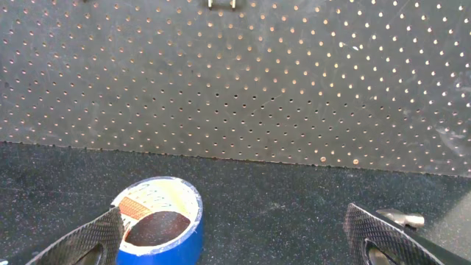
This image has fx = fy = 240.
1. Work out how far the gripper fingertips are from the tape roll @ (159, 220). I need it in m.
~0.206 m.
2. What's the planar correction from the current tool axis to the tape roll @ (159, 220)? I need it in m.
0.088 m left, 0.142 m down.
